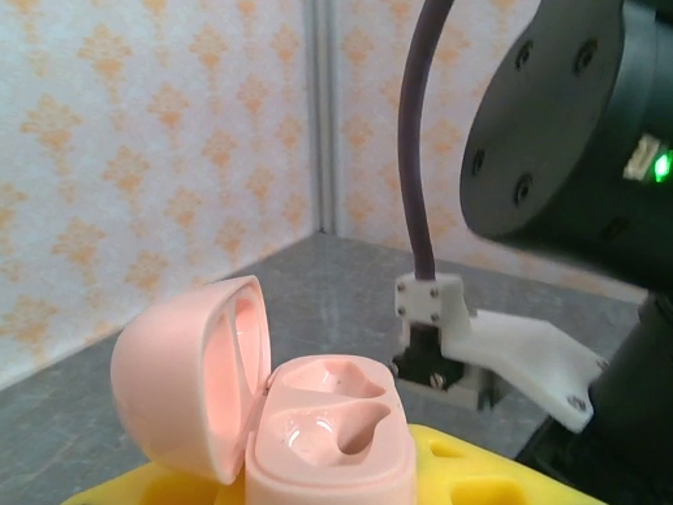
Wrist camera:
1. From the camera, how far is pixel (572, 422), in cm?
approximately 15.7 cm
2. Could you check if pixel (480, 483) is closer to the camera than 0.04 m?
no
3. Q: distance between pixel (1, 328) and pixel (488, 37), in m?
approximately 0.648 m
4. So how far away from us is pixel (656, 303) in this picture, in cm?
approximately 15.2 cm
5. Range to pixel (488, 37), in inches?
approximately 25.8 in
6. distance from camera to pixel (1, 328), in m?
approximately 0.492 m
